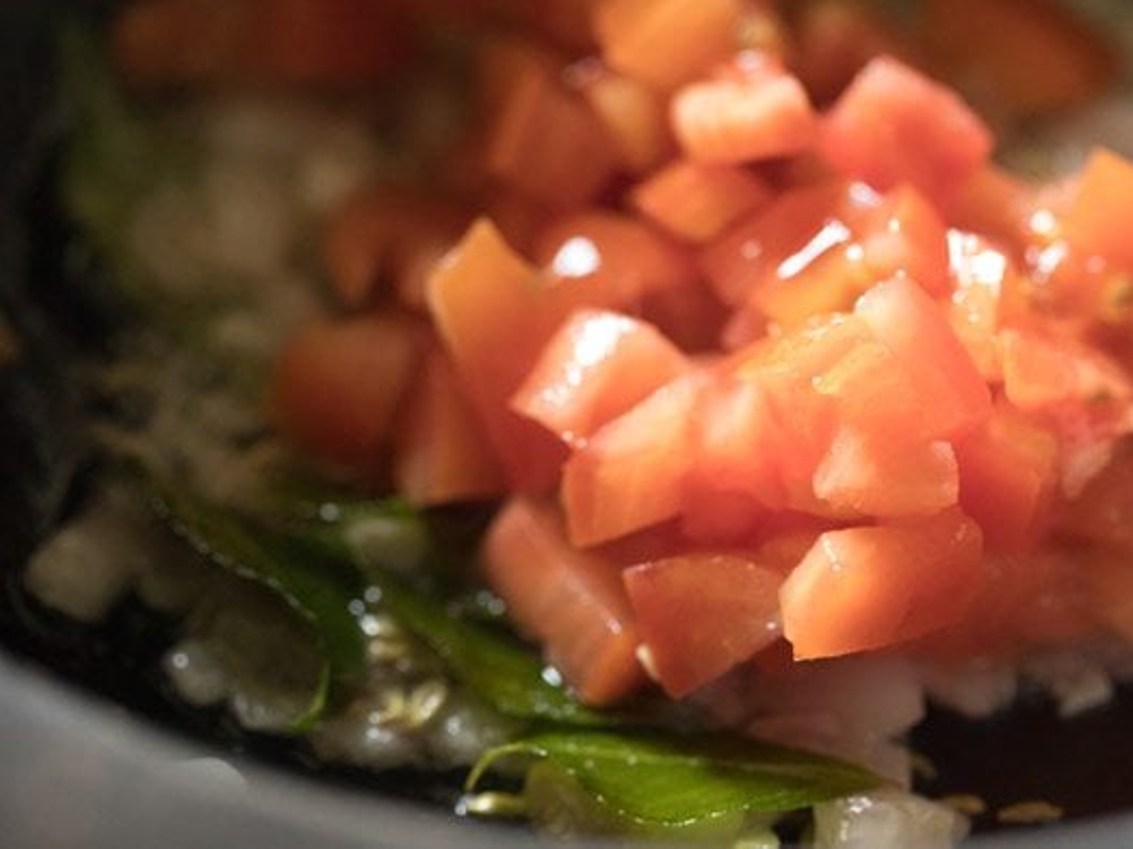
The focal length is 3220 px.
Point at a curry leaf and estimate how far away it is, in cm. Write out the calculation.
Pixel: (681, 772)
Edges: (482, 759), (876, 785)
Size in the image = √((876 − 482)² + (785 − 759)²) = 395 px
Actual size ≈ 2.8 cm
Distance = focal length × actual size ÷ size in the image = 3220 × 2.8 ÷ 395 = 22.8 cm
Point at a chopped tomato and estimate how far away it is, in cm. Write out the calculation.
Pixel: (497, 345)
Edges: (471, 226), (531, 492)
Size in the image = √((531 − 471)² + (492 − 226)²) = 273 px
Actual size ≈ 2.1 cm
Distance = focal length × actual size ÷ size in the image = 3220 × 2.1 ÷ 273 = 24.8 cm
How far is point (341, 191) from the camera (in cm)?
28.0
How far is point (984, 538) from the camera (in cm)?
23.6
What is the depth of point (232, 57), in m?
0.286
